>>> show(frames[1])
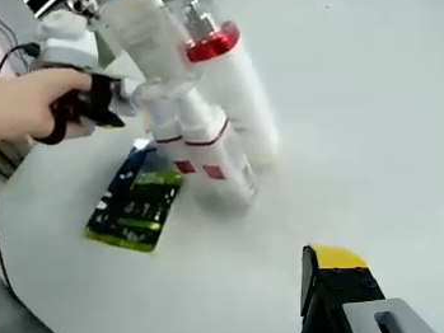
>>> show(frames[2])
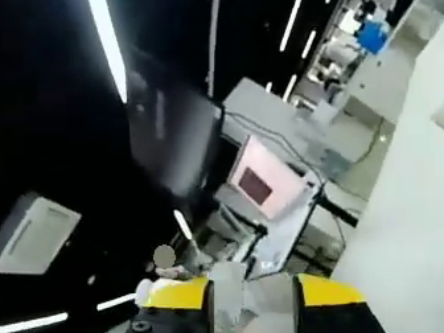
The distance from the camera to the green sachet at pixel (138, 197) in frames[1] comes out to 29.0 centimeters.
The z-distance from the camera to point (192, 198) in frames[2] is 111.7 centimeters.
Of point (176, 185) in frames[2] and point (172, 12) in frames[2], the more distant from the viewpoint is point (172, 12) in frames[2].
